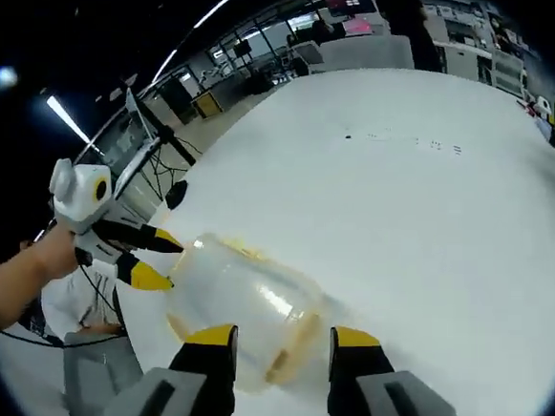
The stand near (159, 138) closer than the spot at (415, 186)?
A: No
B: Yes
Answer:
A: No
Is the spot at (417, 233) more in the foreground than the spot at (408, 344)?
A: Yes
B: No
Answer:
B: No
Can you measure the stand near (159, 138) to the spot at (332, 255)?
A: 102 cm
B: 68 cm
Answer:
B: 68 cm
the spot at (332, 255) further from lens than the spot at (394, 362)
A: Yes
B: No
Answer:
A: Yes
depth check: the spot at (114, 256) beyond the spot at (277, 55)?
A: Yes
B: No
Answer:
B: No
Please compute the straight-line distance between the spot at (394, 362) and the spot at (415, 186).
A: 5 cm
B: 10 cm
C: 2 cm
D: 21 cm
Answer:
D: 21 cm
